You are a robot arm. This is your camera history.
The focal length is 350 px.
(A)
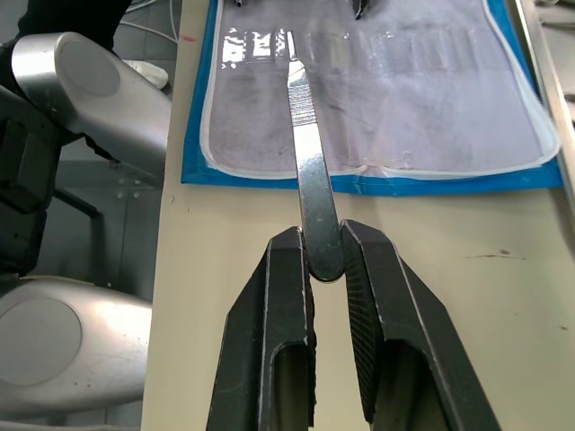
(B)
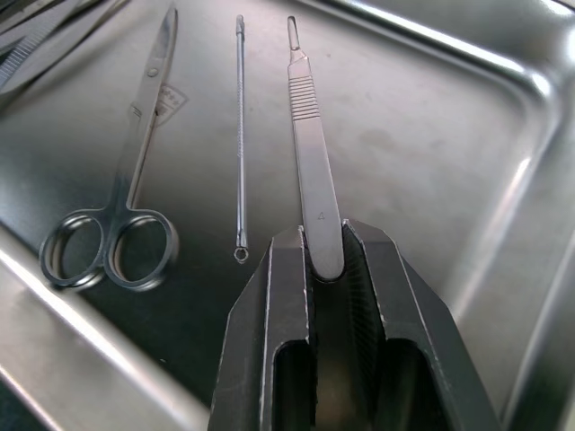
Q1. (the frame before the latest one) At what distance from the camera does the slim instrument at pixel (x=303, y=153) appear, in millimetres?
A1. 111mm

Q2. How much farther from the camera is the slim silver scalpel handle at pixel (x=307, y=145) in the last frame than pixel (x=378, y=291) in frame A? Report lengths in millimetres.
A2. 55mm

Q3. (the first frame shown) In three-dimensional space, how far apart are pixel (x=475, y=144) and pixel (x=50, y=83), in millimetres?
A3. 327mm

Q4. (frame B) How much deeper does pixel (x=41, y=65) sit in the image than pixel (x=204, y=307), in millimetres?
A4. 59mm

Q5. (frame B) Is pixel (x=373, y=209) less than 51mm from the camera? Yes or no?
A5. no

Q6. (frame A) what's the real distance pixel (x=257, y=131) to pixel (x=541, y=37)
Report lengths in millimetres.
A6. 209mm

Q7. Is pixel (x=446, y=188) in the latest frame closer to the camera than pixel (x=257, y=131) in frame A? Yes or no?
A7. yes

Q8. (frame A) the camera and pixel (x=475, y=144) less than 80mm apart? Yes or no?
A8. no

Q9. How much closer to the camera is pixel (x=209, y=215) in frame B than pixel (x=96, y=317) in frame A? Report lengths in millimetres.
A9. 152mm

